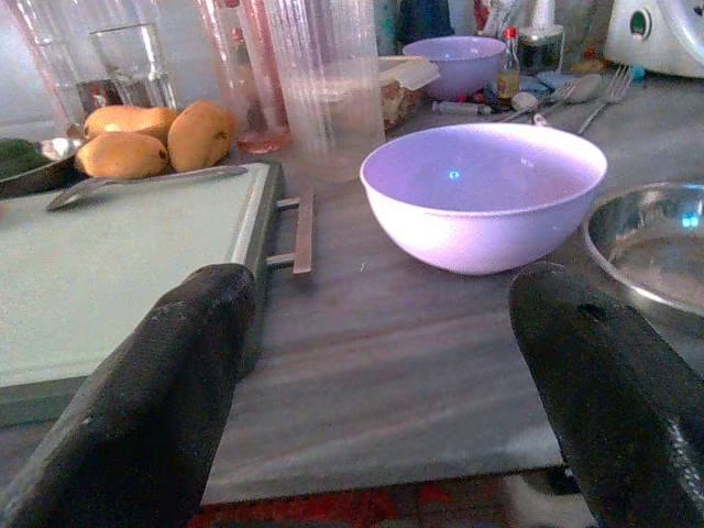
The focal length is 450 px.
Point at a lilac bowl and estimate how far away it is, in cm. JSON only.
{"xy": [482, 191], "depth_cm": 30.6}
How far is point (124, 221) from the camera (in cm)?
36.0
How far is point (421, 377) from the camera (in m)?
0.21
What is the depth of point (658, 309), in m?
0.20
